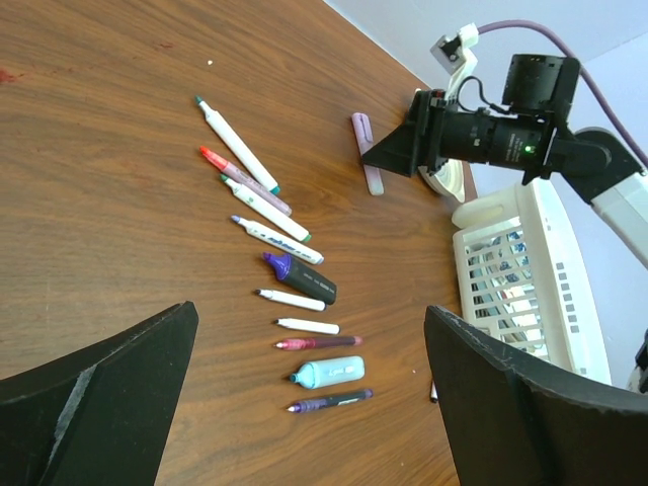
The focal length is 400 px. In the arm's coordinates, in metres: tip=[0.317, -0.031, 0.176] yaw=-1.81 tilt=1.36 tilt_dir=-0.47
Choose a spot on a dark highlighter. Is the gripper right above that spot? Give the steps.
Dark highlighter: at (291, 272)
Spot straight below the gripper: (125, 356)
Offset right in the picture: about 0.126 m
Offset up in the picture: about 0.087 m
Picture right, in the arm's axes = (cos(yaw), sin(yaw)) = (cos(-1.81), sin(-1.81)) = (-0.237, -0.972)
Picture up, in the arm's axes = (-sin(yaw), cos(yaw)) = (0.972, -0.237)
Move = offset right * picture right + offset up * picture up = 0.126 * (-0.237, -0.972) + 0.087 * (0.972, -0.237) = (0.055, -0.143) m
New position = tip + move = (0.317, -0.031) + (0.055, -0.143) = (0.372, -0.174) m
Length of the move = sqrt(0.055^2 + (-0.143)^2) = 0.153 m
Lined up (within 0.02 m)? 0.153 >= 0.02, so no
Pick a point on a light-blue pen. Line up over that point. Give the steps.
Light-blue pen: at (327, 372)
Spot straight below the gripper: (125, 356)
Offset right in the picture: about 0.180 m
Offset up in the picture: about 0.005 m (measured in the arm's xy plane; from this camera angle, the point appears below the landing spot)
Picture right, in the arm's axes = (cos(yaw), sin(yaw)) = (cos(-1.81), sin(-1.81)) = (-0.237, -0.972)
Picture up, in the arm's axes = (-sin(yaw), cos(yaw)) = (0.972, -0.237)
Move = offset right * picture right + offset up * picture up = 0.180 * (-0.237, -0.972) + 0.005 * (0.972, -0.237) = (-0.038, -0.176) m
New position = tip + move = (0.317, -0.031) + (-0.038, -0.176) = (0.279, -0.207) m
Length of the move = sqrt((-0.038)^2 + (-0.176)^2) = 0.180 m
Lined up before moving (within 0.02 m)? 0.180 >= 0.02, so no
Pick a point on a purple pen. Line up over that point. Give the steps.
Purple pen: at (228, 169)
Spot straight below the gripper: (125, 356)
Offset right in the picture: about 0.051 m
Offset up in the picture: about 0.165 m
Picture right, in the arm's axes = (cos(yaw), sin(yaw)) = (cos(-1.81), sin(-1.81)) = (-0.237, -0.972)
Picture up, in the arm's axes = (-sin(yaw), cos(yaw)) = (0.972, -0.237)
Move = offset right * picture right + offset up * picture up = 0.051 * (-0.237, -0.972) + 0.165 * (0.972, -0.237) = (0.148, -0.089) m
New position = tip + move = (0.317, -0.031) + (0.148, -0.089) = (0.465, -0.120) m
Length of the move = sqrt(0.148^2 + (-0.089)^2) = 0.173 m
Lined up before moving (within 0.02 m)? 0.173 >= 0.02, so no
